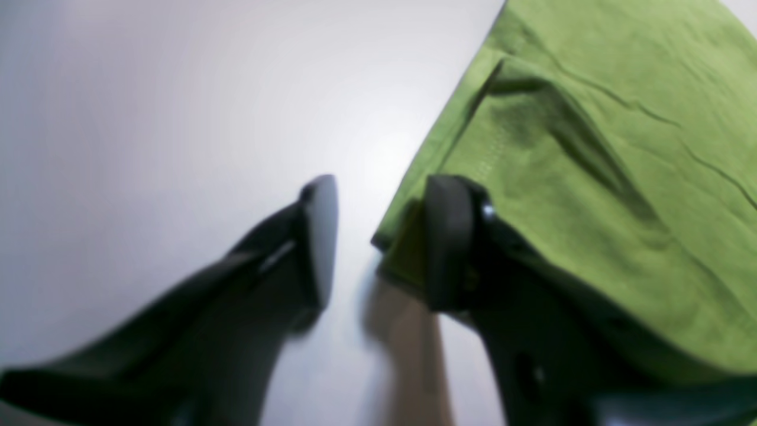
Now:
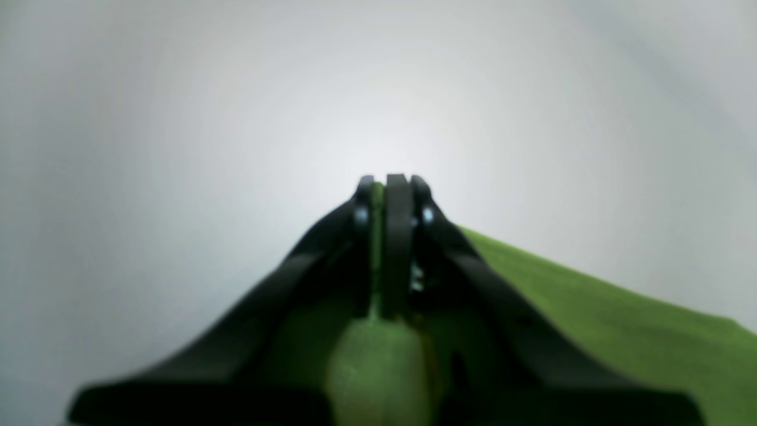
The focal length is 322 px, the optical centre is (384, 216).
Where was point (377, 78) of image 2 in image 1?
out of view
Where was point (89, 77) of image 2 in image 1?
out of view
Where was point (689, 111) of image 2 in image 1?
out of view
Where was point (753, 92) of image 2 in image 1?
out of view
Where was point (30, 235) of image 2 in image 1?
out of view
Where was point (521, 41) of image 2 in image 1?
out of view
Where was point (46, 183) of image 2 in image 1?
out of view
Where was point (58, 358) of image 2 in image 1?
out of view
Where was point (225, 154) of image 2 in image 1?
out of view
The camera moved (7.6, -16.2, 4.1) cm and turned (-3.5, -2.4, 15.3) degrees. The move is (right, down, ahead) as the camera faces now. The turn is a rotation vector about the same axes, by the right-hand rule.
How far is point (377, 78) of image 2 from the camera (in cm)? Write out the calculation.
Same point in image 1: out of view, so can't triangulate
Estimated depth ≈ 14.6 cm
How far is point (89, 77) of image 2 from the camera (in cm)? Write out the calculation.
Same point in image 1: out of view, so can't triangulate
Estimated depth ≈ 13.5 cm
